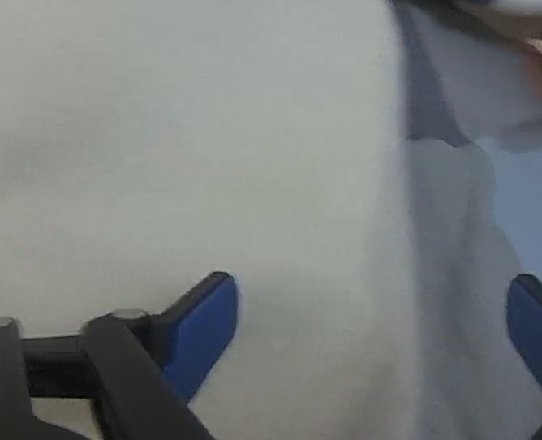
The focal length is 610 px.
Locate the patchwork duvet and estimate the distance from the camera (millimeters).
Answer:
(458, 155), 383 millimeters

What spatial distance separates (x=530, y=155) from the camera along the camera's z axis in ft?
1.420

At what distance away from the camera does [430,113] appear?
1.291 ft

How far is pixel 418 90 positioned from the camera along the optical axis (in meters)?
0.398

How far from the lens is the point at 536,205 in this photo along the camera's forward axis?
400 mm

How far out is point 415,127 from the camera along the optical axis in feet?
1.225

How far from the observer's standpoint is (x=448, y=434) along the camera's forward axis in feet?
0.850

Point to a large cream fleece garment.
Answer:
[36,25]

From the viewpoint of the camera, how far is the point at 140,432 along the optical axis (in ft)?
0.242
